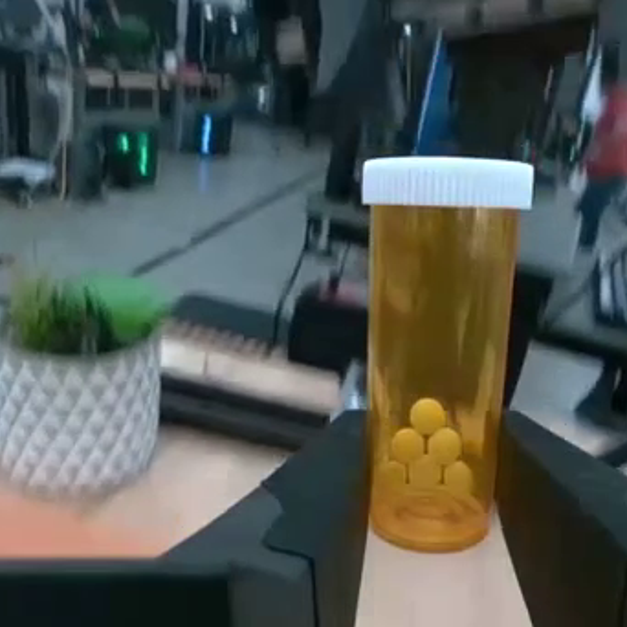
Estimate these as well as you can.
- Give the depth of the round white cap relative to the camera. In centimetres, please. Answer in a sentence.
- The round white cap has a depth from the camera of 8 centimeters.
